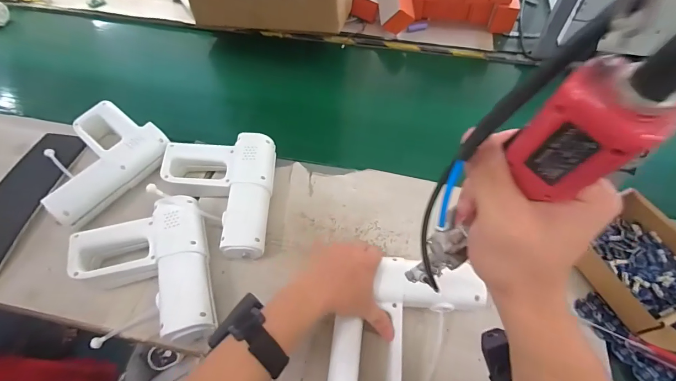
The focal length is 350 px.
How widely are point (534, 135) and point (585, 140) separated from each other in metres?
0.025

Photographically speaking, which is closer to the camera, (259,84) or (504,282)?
(504,282)

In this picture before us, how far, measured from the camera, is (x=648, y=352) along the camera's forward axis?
43.5cm

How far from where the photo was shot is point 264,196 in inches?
21.91

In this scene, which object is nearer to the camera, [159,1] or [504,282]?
[504,282]

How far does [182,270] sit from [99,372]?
32.34 inches

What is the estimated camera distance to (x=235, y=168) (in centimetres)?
57.3

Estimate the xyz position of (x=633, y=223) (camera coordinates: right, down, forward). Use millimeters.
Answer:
(454, 51, 531)

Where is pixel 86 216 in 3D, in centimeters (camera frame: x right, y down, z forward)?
(-40.9, 4.2, 56.2)

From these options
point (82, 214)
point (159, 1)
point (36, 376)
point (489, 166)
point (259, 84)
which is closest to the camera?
point (489, 166)

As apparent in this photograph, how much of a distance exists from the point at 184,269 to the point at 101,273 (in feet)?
0.440

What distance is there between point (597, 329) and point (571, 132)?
1.522 ft

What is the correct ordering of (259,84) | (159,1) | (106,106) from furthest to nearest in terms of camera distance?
1. (259,84)
2. (159,1)
3. (106,106)

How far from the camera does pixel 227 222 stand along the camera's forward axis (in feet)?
1.733

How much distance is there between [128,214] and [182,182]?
0.412 feet

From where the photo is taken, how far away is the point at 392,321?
0.442 meters

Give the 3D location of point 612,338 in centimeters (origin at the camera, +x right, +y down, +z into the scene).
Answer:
(36.4, 19.6, 45.8)

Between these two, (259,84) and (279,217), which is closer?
(279,217)

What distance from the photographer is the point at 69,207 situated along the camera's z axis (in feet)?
1.787

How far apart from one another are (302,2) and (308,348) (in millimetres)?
707

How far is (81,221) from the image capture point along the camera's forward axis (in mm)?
559

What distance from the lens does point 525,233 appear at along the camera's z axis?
0.174 meters

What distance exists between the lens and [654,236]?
1.688 feet
